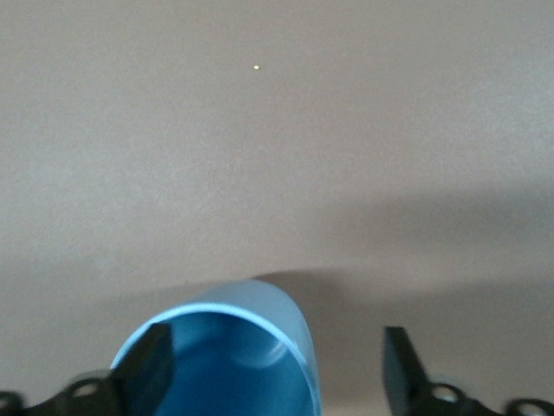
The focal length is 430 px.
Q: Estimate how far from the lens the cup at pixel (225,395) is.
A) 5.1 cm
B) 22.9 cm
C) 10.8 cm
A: B)
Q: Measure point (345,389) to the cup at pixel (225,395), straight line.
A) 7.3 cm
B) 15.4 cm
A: A)
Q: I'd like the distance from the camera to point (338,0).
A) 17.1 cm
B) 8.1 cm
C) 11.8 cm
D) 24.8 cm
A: D)
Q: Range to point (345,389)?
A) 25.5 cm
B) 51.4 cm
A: A)
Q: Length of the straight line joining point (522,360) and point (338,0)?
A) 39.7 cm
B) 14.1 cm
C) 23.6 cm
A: C)
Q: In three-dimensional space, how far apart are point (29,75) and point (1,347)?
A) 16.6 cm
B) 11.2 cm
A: A)
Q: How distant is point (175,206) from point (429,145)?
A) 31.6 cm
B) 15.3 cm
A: B)
